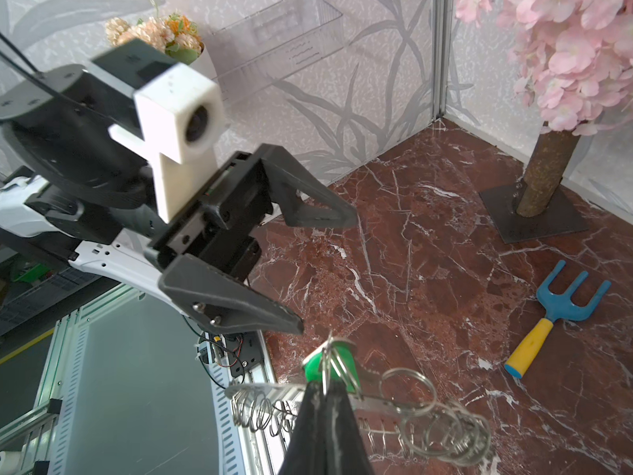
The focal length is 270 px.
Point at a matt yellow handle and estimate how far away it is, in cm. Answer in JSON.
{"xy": [520, 360], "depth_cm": 40.5}
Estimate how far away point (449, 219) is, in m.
0.602
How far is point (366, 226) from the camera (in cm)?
66.0
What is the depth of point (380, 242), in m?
0.623
